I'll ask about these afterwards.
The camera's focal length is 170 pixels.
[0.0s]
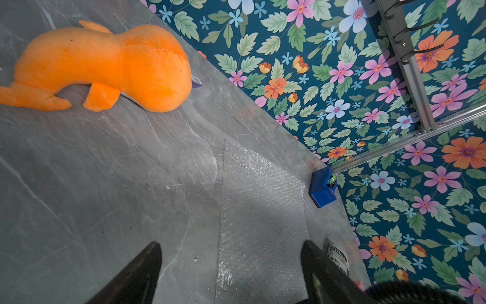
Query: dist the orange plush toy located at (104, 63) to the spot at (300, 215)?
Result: 50.9 cm
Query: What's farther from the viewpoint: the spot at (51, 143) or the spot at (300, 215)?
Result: the spot at (300, 215)
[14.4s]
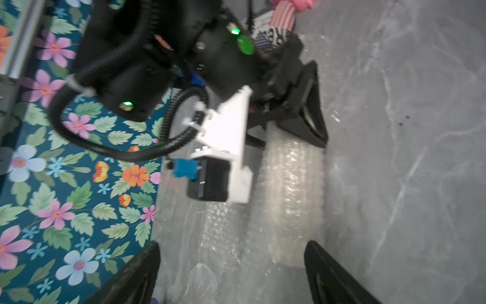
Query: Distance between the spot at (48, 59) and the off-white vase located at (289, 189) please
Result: 70.1 cm
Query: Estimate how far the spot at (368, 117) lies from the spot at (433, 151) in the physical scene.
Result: 5.5 cm
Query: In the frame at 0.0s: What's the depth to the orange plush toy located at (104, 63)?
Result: 21.2 cm
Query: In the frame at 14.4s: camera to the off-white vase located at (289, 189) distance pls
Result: 18.6 cm
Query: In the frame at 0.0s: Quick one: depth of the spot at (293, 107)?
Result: 65.9 cm
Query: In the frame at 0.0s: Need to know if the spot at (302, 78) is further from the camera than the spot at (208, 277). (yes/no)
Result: yes
